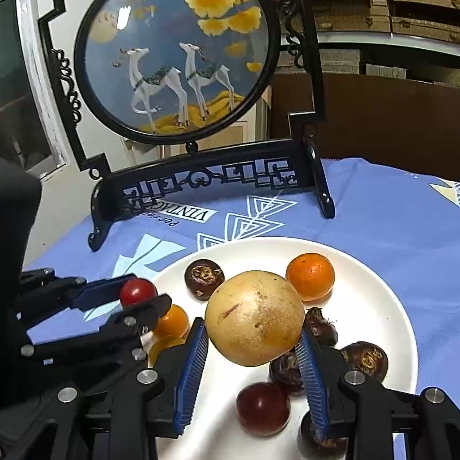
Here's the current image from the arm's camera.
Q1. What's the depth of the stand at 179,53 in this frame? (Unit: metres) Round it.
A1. 0.29 metres

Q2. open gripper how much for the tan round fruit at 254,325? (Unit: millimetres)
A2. 39 millimetres

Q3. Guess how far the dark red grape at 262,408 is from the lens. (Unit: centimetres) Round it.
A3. 15 centimetres

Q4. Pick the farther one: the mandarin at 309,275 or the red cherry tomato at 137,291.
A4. The mandarin

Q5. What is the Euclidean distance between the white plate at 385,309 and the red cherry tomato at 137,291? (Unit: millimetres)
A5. 196 millimetres

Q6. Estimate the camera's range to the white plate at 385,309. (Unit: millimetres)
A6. 213 millimetres

